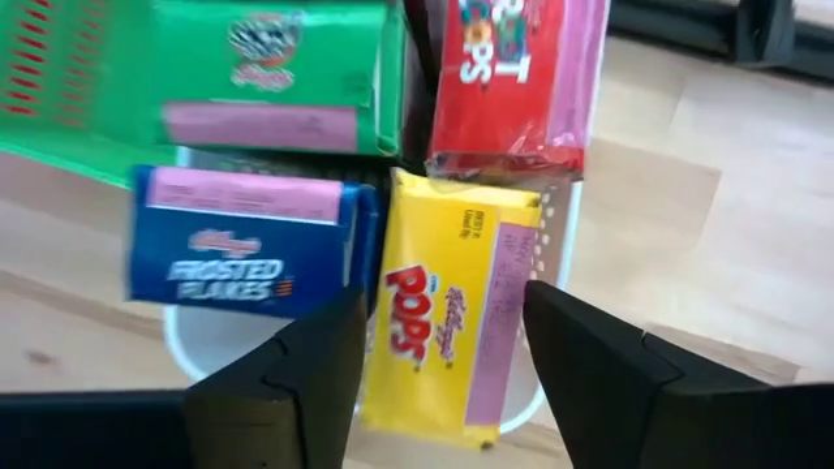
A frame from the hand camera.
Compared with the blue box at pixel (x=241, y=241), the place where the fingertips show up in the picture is lower.
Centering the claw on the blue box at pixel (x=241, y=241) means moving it 5.7 centimeters left and 1.4 centimeters up.
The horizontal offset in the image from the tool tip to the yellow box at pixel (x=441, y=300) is 0.4 centimeters left.
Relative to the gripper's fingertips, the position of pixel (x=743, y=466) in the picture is lower.
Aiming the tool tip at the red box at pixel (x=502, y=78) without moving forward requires 1.2 centimeters right and 5.5 centimeters up.
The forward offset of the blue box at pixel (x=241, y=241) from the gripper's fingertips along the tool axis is 0.9 centimeters.
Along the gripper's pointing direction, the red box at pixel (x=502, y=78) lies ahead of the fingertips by 2.3 centimeters.
